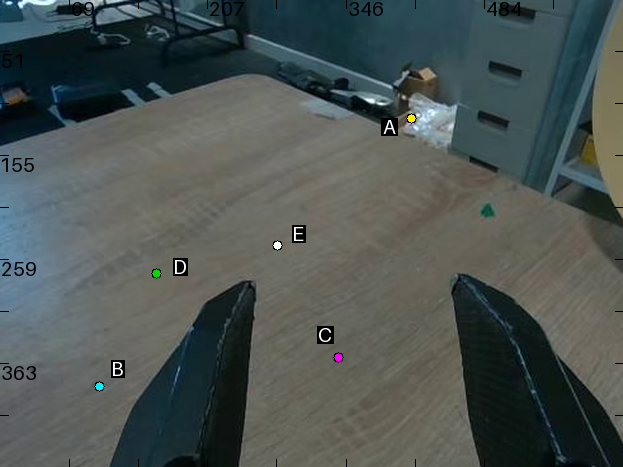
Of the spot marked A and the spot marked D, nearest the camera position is the spot marked D.
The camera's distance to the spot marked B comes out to 25.4 cm.
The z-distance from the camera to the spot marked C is 26.7 cm.
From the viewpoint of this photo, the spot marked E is 34.0 cm away.
